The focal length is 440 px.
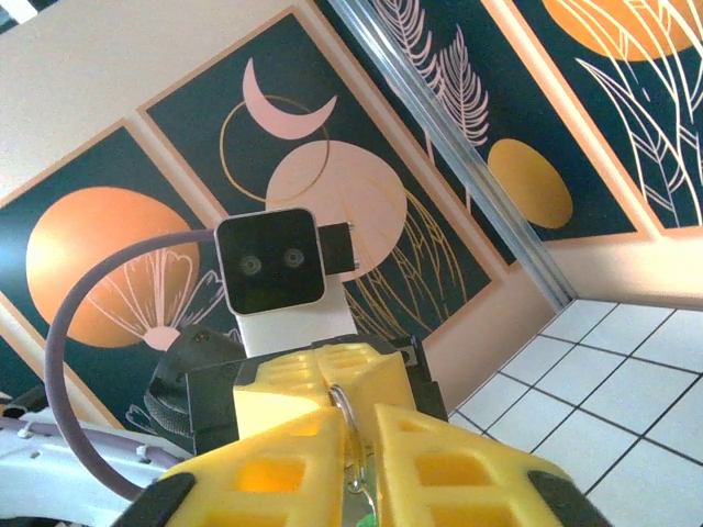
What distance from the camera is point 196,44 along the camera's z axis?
2.390 ft

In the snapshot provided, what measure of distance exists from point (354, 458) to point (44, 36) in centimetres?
86.7

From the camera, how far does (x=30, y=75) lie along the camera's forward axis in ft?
2.228

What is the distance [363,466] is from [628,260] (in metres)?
0.690

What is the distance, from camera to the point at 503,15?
540 millimetres

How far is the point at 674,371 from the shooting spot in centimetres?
50.2

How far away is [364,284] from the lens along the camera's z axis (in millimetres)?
782

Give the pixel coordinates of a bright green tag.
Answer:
(366, 522)

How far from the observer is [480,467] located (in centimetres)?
6.7

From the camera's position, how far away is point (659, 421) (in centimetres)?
46.2

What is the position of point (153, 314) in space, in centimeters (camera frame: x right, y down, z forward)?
(-32.7, 7.7, 71.4)

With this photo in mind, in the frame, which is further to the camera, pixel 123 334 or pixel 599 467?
pixel 123 334

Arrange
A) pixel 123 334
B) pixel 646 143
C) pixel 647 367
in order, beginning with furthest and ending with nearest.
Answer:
pixel 123 334 → pixel 647 367 → pixel 646 143

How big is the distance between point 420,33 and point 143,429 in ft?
2.588

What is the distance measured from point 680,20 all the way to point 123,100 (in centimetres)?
74.4

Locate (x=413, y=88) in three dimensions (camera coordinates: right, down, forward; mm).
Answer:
(112, -322, 775)

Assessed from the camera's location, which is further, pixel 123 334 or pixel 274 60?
pixel 274 60

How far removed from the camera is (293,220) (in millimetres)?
187
